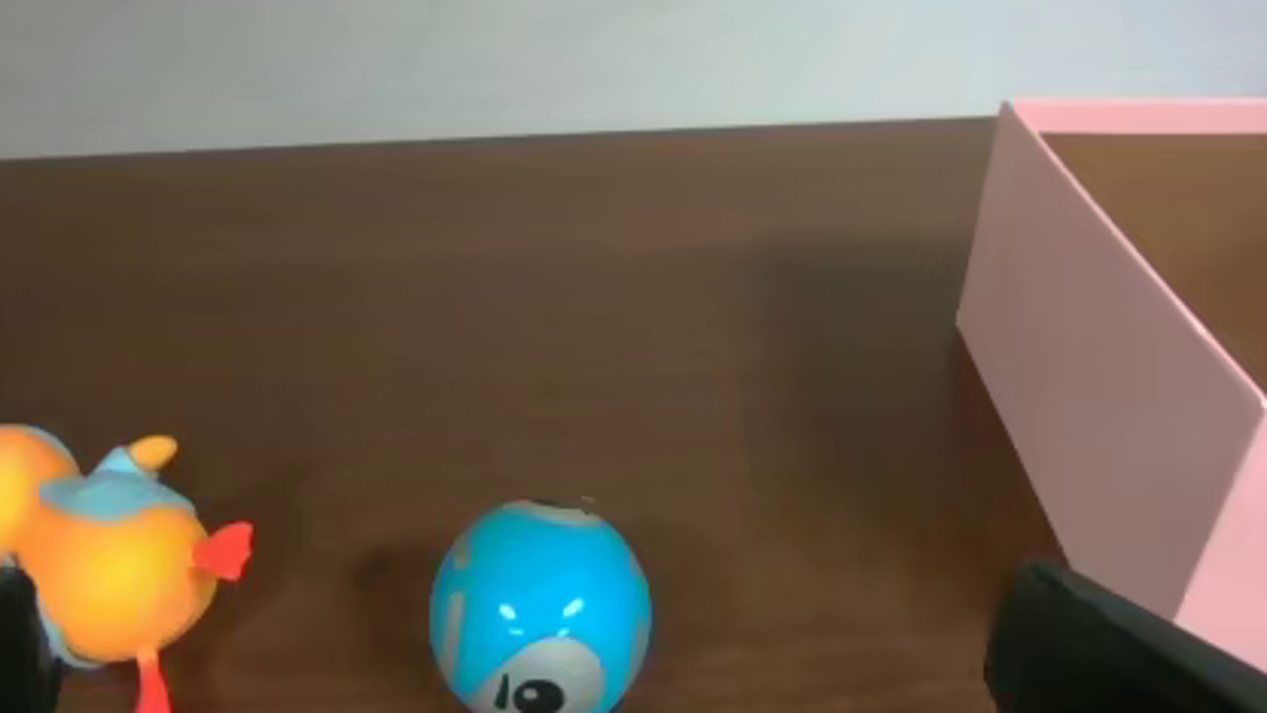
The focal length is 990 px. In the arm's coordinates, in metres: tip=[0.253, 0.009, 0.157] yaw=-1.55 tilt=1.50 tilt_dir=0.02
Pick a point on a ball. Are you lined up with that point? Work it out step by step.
Ball: at (537, 586)
Where the gripper would land if lowered straight down: below the image
Gap right in the image ≈ -0.003 m
Gap up in the image ≈ 0.106 m
Image right, in the arm's axes = (cos(yaw), sin(yaw)) = (cos(-1.55), sin(-1.55)) = (0.021, -1.000)
Image up, in the arm's axes = (-sin(yaw), cos(yaw)) = (1.000, 0.021)
Move = gap right * image right + gap up * image up = -0.003 * (0.021, -1.000) + 0.106 * (1.000, 0.021) = (0.106, 0.005) m
Goal = tip + move = (0.253, 0.009) + (0.106, 0.005) = (0.359, 0.014) m
Distance to move = sqrt(0.106^2 + 0.005^2) = 0.106 m
Lined up (within 0.02 m)? 0.106 >= 0.02, so no
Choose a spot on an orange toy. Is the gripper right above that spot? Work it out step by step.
Orange toy: at (105, 537)
Where the gripper would land if lowered straight down: below the image
Gap right in the image ≈ -0.122 m
Gap up in the image ≈ 0.134 m
Image right, in the arm's axes = (cos(yaw), sin(yaw)) = (cos(-1.55), sin(-1.55)) = (0.021, -1.000)
Image up, in the arm's axes = (-sin(yaw), cos(yaw)) = (1.000, 0.021)
Move = gap right * image right + gap up * image up = -0.122 * (0.021, -1.000) + 0.134 * (1.000, 0.021) = (0.131, 0.125) m
Goal = tip + move = (0.253, 0.009) + (0.131, 0.125) = (0.384, 0.134) m
Distance to move = sqrt(0.131^2 + 0.125^2) = 0.181 m
Lined up (within 0.02 m)? 0.181 >= 0.02, so no
